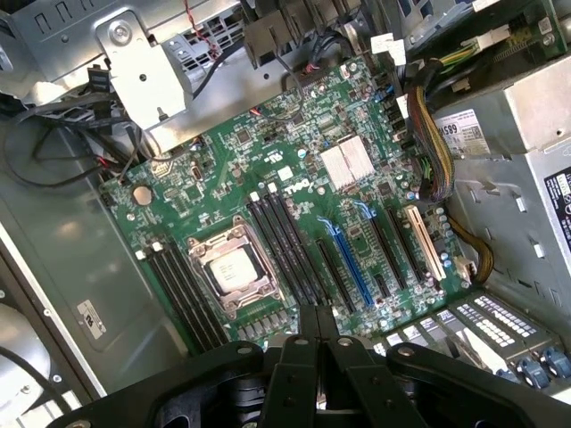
Question: Tell me the distance from the camera to the green motherboard at (358, 205). No need to be exact.
Answer: About 372mm.

Question: Determine whether pixel (113, 384) is positioned farther from the camera than pixel (394, 68). True or false?
Answer: False

Question: Between pixel (212, 407) and pixel (379, 76), which is at greater depth?
Answer: Pixel (379, 76) is farther.

